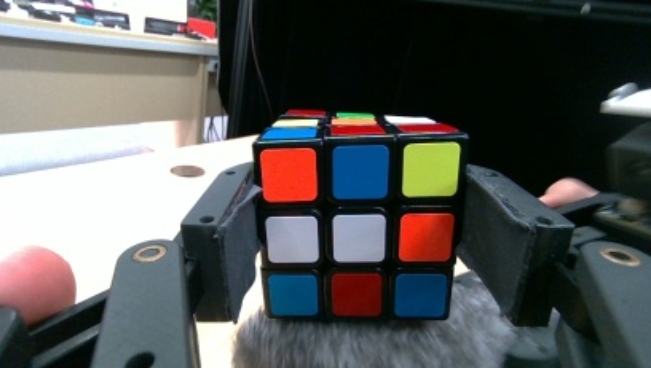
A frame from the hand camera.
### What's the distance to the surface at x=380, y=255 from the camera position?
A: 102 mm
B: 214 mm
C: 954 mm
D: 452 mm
A

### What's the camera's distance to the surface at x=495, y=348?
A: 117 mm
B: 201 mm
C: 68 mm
A

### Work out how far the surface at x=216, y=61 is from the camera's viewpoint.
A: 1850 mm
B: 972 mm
A

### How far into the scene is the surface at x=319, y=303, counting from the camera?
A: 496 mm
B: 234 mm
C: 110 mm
C

